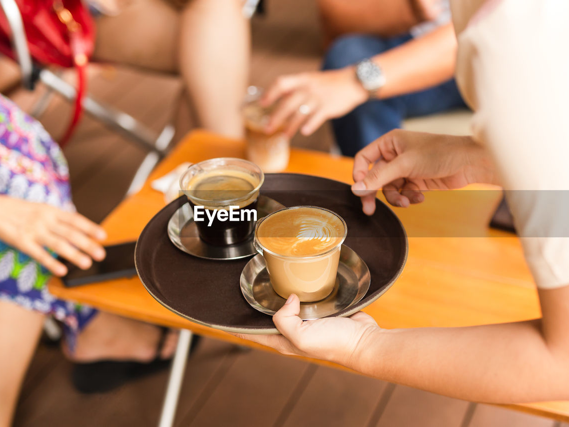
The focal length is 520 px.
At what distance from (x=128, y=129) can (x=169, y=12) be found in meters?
0.50

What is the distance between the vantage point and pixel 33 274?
100 cm

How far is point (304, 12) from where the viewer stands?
3.07 meters

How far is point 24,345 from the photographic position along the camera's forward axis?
3.48 feet

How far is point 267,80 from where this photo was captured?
2507 millimetres

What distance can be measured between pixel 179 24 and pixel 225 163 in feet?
3.52

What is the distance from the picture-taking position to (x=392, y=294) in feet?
2.77

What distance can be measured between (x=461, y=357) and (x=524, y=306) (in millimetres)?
361

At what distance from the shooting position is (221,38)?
151cm

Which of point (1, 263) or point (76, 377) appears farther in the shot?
point (76, 377)

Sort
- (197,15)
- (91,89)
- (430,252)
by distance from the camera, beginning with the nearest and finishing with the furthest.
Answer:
(430,252)
(197,15)
(91,89)

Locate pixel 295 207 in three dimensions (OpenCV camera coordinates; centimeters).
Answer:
(1, -1, 57)

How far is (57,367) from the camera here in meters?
1.35

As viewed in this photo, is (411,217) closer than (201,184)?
No

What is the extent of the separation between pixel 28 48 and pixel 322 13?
97cm

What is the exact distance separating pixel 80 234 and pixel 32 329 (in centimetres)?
31

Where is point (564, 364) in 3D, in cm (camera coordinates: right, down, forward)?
(25, 13, 47)

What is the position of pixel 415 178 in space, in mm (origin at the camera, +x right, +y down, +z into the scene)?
(166, -44, 668)

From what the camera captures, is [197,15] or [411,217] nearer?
[411,217]

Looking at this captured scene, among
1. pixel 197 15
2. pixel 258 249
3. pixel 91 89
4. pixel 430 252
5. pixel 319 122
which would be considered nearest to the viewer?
pixel 258 249

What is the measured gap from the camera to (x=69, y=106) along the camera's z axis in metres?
2.33

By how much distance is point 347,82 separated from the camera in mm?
1262

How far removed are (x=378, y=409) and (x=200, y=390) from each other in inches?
16.9
